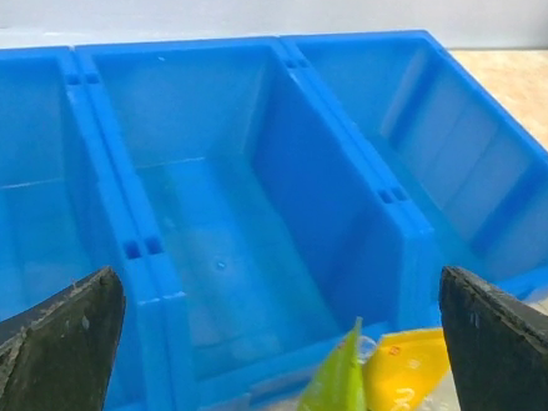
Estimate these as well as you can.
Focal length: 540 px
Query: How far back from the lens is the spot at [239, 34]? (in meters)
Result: approx. 0.625 meters
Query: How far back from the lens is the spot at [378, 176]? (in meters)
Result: approx. 0.334 meters
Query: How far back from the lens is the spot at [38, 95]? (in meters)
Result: approx. 0.358 meters
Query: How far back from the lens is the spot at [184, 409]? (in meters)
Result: approx. 0.266 meters
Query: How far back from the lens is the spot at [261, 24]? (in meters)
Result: approx. 0.627 meters
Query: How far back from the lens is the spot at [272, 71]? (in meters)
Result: approx. 0.411 meters
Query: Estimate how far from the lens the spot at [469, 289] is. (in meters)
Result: approx. 0.125 meters
